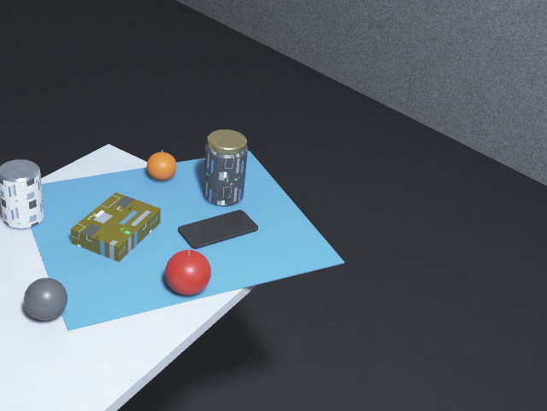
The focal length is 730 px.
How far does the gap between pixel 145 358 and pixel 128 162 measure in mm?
578

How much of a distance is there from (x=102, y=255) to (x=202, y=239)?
0.603 ft

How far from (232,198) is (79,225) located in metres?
0.31

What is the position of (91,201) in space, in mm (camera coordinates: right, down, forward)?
(-362, -8, 1445)

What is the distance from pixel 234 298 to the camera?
4.165 feet

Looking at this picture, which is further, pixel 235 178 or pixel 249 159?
pixel 249 159

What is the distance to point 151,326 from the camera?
1181 millimetres

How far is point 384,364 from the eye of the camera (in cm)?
236.5

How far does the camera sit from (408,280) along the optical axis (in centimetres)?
273.4

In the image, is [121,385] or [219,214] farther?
[219,214]

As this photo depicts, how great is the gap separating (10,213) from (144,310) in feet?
1.09

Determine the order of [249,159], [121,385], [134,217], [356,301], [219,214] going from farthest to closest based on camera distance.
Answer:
[356,301]
[249,159]
[219,214]
[134,217]
[121,385]

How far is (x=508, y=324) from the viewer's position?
2585 millimetres

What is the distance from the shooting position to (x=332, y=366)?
2.33 metres

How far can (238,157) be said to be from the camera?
1418 mm

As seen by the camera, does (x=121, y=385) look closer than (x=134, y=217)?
Yes

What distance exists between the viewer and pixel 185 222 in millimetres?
1421

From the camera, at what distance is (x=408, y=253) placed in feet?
9.44

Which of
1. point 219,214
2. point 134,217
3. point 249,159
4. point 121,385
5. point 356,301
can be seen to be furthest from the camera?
point 356,301

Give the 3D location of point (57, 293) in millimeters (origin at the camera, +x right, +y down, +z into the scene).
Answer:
(-337, 137, 1138)

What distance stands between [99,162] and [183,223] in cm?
28.5

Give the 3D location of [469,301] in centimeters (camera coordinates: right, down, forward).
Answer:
(71.7, 35.2, 266.8)

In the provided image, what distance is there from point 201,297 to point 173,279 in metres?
0.07
